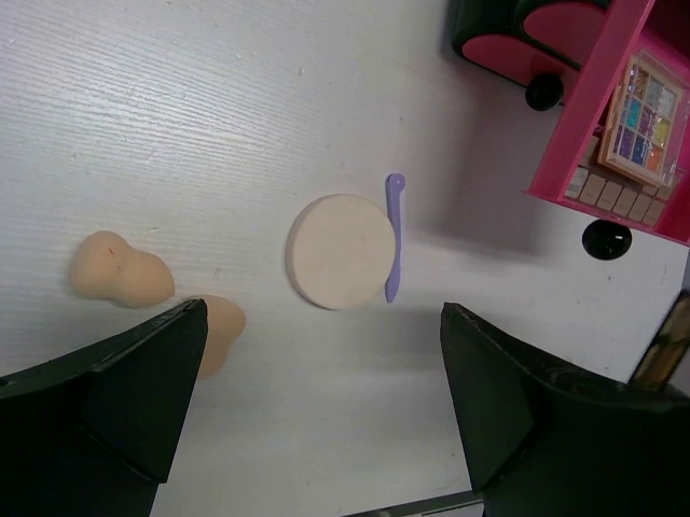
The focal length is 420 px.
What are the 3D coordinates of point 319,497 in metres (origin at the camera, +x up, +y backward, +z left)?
(-0.196, -0.352, 0.014)

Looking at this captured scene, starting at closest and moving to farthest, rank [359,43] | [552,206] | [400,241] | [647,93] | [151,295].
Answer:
[151,295], [647,93], [359,43], [400,241], [552,206]

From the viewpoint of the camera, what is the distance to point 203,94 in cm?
26.8

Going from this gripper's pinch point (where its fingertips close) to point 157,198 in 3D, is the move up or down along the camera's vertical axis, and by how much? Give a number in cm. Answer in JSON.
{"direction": "up", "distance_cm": 5.7}

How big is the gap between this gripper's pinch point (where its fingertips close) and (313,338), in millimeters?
185

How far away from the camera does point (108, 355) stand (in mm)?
94

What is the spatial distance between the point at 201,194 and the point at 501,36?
9.57 inches

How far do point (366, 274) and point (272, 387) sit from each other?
0.366 ft

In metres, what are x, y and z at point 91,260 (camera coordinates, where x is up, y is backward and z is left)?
(0.001, -0.223, 0.130)

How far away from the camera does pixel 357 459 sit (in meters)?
0.365

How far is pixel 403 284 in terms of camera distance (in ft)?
1.190

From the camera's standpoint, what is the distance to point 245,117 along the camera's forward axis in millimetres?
282

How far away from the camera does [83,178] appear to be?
0.802ft

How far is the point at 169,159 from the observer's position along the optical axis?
10.42 inches

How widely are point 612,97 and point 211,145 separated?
0.256 meters

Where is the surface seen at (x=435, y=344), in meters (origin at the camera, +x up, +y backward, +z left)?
(-0.075, -0.389, -0.090)

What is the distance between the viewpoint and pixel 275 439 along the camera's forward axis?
325 mm

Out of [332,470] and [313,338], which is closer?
[313,338]

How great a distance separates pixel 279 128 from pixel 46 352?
20.3 centimetres

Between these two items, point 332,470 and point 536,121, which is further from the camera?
point 536,121

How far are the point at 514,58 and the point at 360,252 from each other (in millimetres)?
199

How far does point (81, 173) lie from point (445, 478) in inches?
16.17

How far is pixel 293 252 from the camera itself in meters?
0.301

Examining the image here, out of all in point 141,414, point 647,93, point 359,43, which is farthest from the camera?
point 359,43

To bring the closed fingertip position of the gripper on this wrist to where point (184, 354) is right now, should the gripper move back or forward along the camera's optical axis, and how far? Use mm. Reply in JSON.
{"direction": "back", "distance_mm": 18}

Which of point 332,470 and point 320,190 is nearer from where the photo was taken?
point 320,190

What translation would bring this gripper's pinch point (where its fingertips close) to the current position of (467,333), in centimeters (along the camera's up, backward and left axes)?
(-0.3, 3.3, -4.1)
